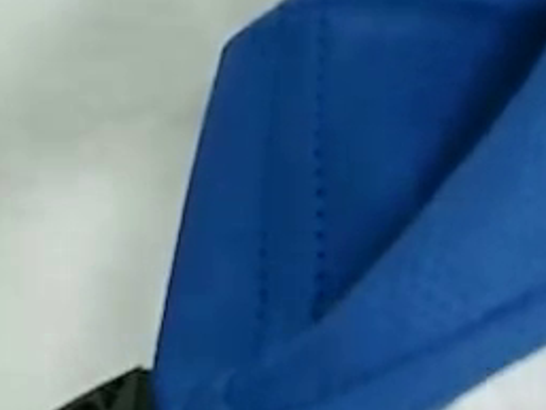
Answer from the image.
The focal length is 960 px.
Query: Range to point (90, 368), in inches? Format: JSON
Result: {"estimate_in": 7.5}
Query: what is distance of point (37, 200) to the camera
Give it in inches. Format: JSON
Result: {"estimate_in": 7.2}
Query: Judge whether point (179, 147) lies more than 3 inches away from the camera. Format: JSON
Result: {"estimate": true}
Query: Less than 3 inches between the lens and point (96, 158)? Format: JSON
Result: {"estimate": false}
Query: Work out how far point (171, 221) is from the camera's viewpoint. Give it in inches. Format: JSON
Result: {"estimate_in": 7.2}
Query: i need the depth for point (164, 28)
Give it in inches. Format: JSON
Result: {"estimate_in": 6.9}
